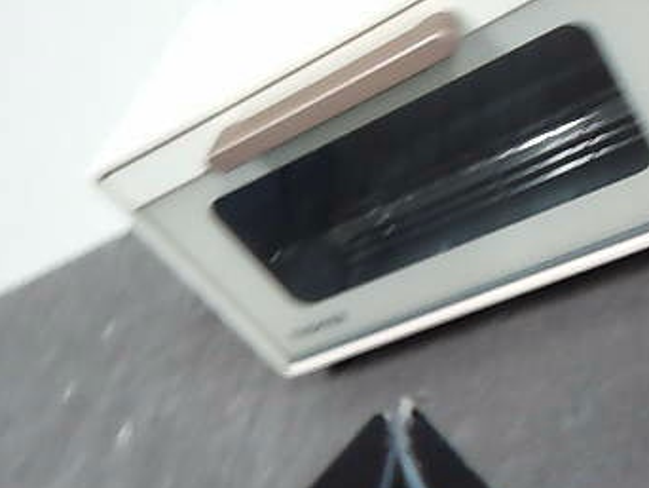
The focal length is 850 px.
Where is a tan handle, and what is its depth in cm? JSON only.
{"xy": [429, 42], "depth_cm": 35.0}
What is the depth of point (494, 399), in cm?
45.7
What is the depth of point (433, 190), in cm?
43.7
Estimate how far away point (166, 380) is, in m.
0.67
